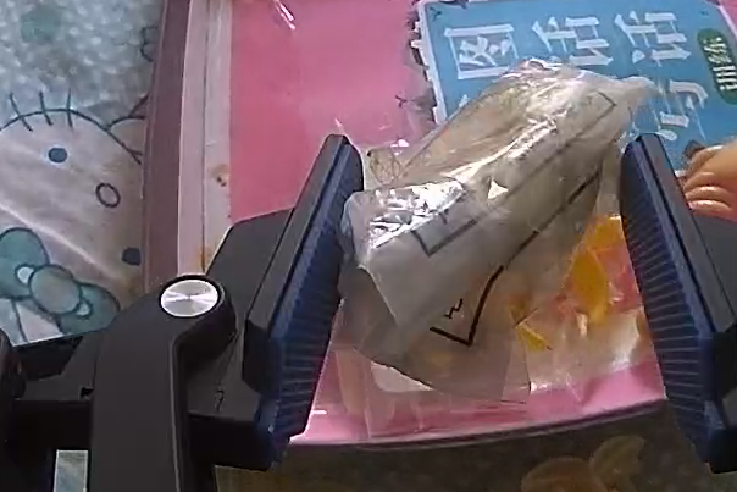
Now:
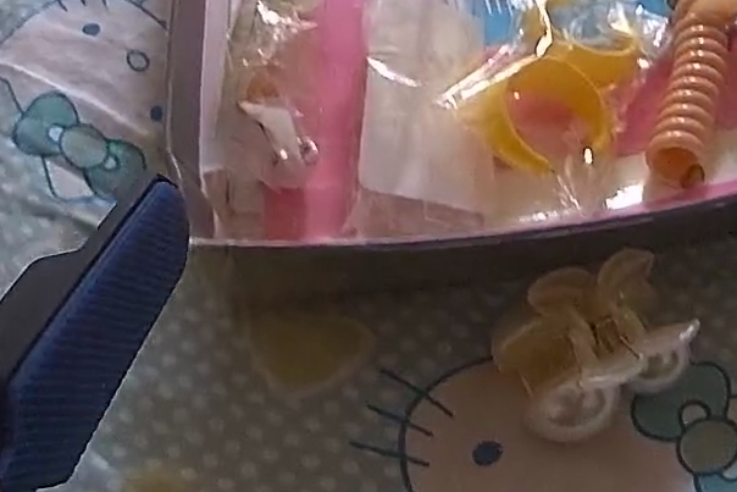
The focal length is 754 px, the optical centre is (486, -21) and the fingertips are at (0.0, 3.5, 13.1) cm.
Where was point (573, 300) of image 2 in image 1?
[564, 485]
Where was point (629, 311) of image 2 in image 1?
out of view
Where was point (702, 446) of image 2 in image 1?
out of view
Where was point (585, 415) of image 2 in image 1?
out of view
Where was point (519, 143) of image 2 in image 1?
[512, 313]
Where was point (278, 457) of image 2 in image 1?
out of view
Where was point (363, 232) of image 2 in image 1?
[349, 399]
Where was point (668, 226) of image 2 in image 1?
[661, 412]
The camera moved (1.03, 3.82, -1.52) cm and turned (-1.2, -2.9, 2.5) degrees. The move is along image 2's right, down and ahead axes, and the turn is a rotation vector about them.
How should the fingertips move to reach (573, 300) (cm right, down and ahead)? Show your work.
Same point in image 1: (564, 485)
Lens distortion: too large to triangulate
Depth: about 15.9 cm
Right of the camera: about 2.0 cm
Down from the camera: about 7.3 cm
From the fingertips = (right, down, depth) - fingertips = (2.0, 7.3, 15.9) - (0.0, 3.5, 13.1) = (2.0, 3.8, 2.8) cm
Would the fingertips close on that exact spot? no
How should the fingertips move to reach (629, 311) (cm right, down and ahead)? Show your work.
Same point in image 1: out of view, so can't triangulate
Depth: about 15.6 cm
Right of the camera: about 3.2 cm
Down from the camera: about 7.5 cm
From the fingertips = (right, down, depth) - fingertips = (3.2, 7.5, 15.6) - (0.0, 3.5, 13.1) = (3.2, 4.0, 2.5) cm
Would the fingertips close on that exact spot? no
